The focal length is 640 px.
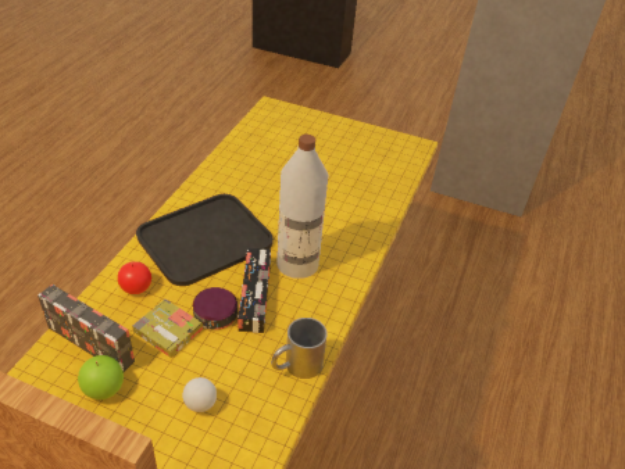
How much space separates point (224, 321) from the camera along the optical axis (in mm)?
1185

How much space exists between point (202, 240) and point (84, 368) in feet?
1.373

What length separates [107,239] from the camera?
2339 millimetres

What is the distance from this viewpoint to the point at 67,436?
0.421m

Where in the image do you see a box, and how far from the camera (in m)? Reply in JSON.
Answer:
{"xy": [254, 290], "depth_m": 1.230}

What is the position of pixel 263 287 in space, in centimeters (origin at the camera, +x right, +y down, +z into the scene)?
(-9.6, 10.4, 123.7)

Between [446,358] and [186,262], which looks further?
[446,358]

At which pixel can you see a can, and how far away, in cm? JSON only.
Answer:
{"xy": [215, 308], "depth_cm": 119.2}

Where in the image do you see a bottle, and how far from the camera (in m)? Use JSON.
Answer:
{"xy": [302, 211], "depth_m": 1.194}

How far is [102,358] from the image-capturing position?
41.39 inches

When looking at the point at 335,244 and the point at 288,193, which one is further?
the point at 335,244

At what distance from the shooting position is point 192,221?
4.652ft

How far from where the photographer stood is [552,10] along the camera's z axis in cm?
208.8

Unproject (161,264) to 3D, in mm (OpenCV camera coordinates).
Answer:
(-309, 61, 1298)

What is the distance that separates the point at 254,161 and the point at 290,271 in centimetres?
40.9

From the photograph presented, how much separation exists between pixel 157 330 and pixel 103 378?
6.14 inches

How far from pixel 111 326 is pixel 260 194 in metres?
0.549

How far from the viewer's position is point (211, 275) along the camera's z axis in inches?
51.26

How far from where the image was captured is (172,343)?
44.98 inches
